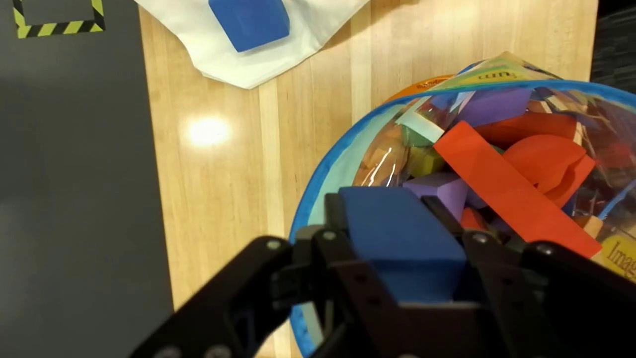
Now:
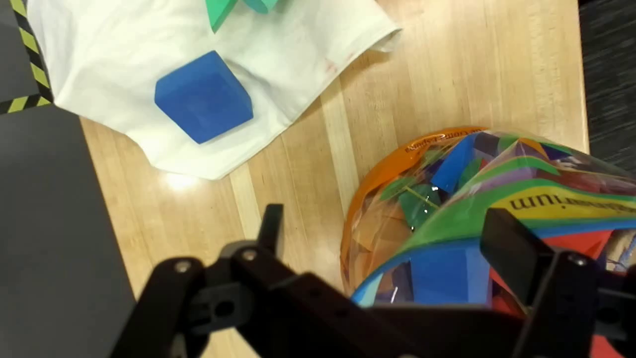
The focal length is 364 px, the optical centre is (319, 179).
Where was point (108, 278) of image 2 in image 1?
[128, 204]
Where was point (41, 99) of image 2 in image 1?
[95, 26]
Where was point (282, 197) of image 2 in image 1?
[301, 115]
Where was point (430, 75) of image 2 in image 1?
[452, 22]
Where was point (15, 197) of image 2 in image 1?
[58, 114]
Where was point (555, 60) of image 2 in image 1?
[569, 25]
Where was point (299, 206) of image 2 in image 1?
[315, 125]
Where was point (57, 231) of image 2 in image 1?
[90, 153]
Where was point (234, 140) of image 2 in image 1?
[268, 56]
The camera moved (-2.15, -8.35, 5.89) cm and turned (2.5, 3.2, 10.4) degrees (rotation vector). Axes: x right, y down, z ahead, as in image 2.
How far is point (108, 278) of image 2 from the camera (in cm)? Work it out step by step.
Match in image 1: (128, 204)
Lens distortion: small
Corrected for the turn = (128, 204) rotated by (-2.5, -3.2, -10.4) degrees = (110, 258)
Disparity in y = 258 - 278 = -20 px
Pixels from centre = 258 - 179 = 79 px
Depth = (focal length · move down - pixels from centre · move ahead) / disparity = (364 · (-8.35) - 79 · 5.89) / (-20) = (-3039.4 - 465.31) / (-20) = -3504.71 / (-20) = 175.2 cm
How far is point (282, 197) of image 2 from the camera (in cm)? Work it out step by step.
Match in image 1: (301, 115)
Lens distortion: small
Corrected for the turn = (301, 115) rotated by (-2.5, -3.2, -10.4) degrees = (271, 137)
Disparity in y = 137 - 197 = -60 px
Pixels from centre = 137 - 179 = -42 px
Depth = (focal length · move down - pixels from centre · move ahead) / disparity = (364 · (-8.35) - (-42) · 5.89) / (-60) = (-3039.4 - (-247.38)) / (-60) = -2792.02 / (-60) = 46.5 cm
